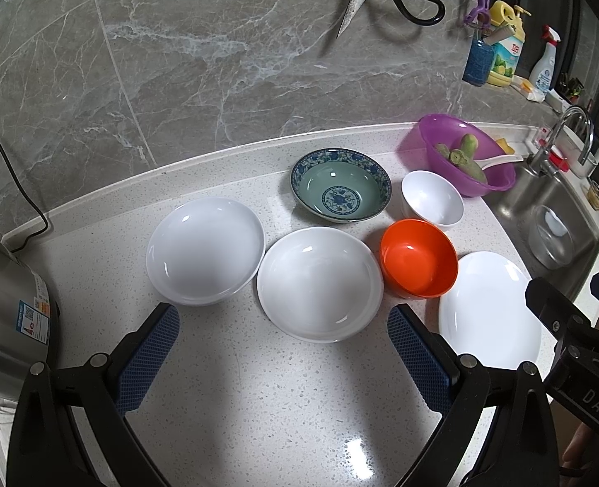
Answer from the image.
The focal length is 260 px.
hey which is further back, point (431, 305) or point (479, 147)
point (479, 147)
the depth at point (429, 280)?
roughly 31.0 cm
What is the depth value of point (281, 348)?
roughly 27.7 cm
